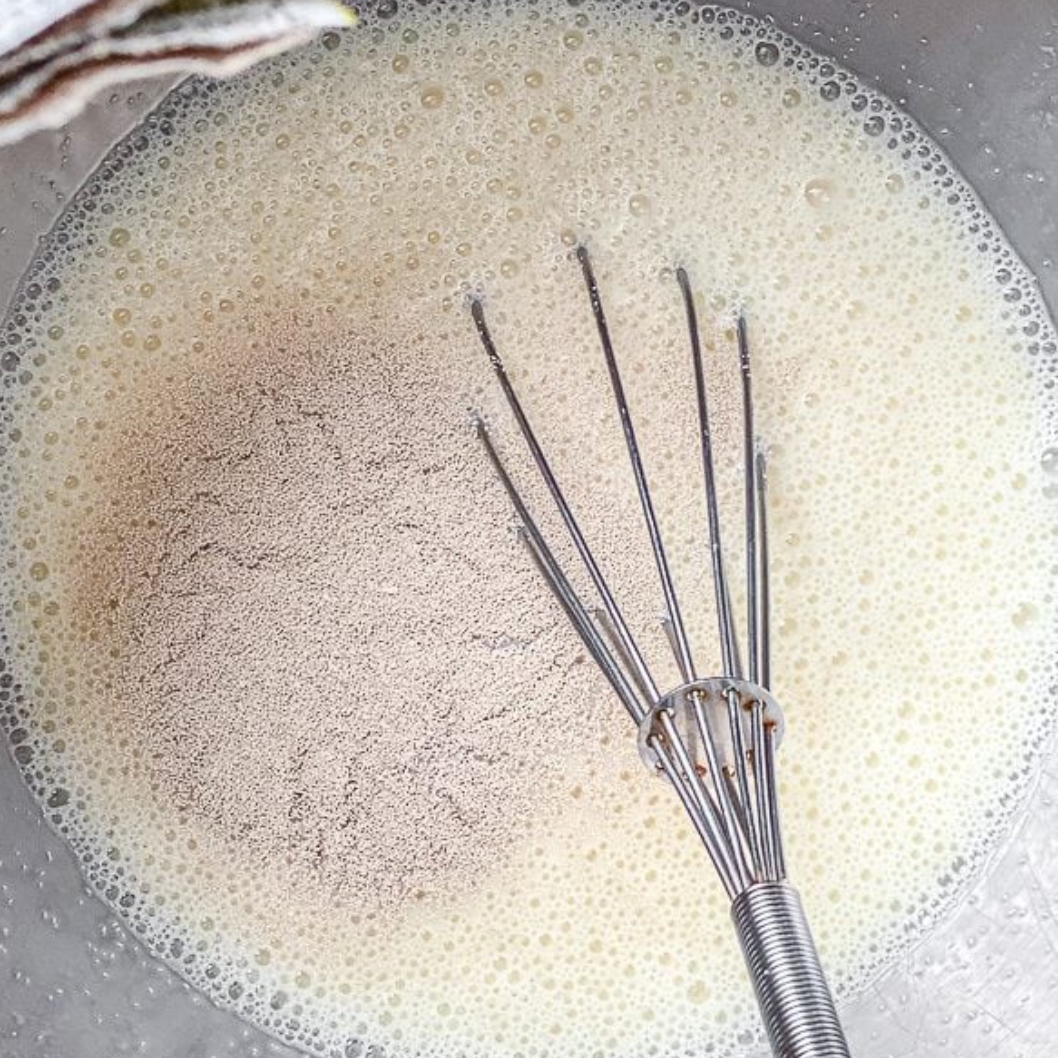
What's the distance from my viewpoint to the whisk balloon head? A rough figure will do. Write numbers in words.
Thirty-seven centimetres
